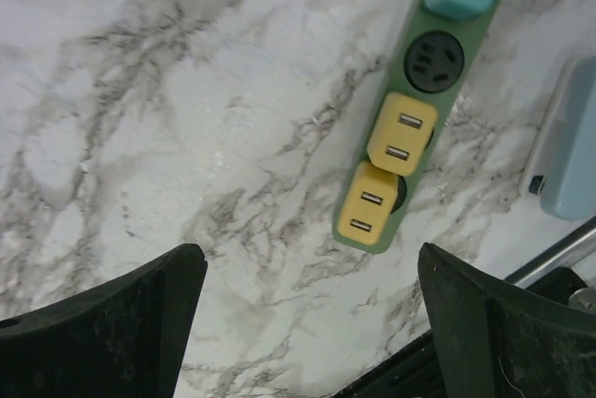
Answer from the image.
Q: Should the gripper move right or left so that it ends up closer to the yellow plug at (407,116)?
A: right
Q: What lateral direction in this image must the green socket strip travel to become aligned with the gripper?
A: left
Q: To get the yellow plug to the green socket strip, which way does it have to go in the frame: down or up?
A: up
